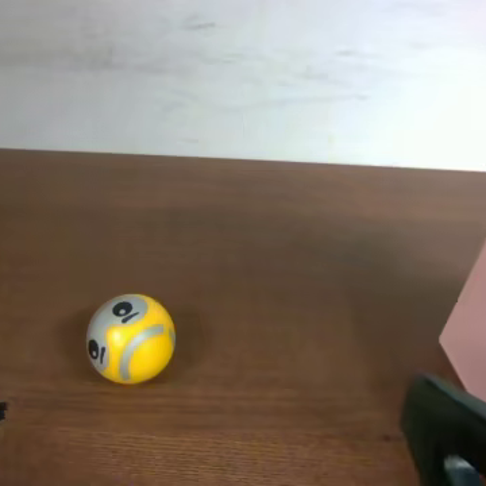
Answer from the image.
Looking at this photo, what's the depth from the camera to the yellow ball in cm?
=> 27.4 centimeters
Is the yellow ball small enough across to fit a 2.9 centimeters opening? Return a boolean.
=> false
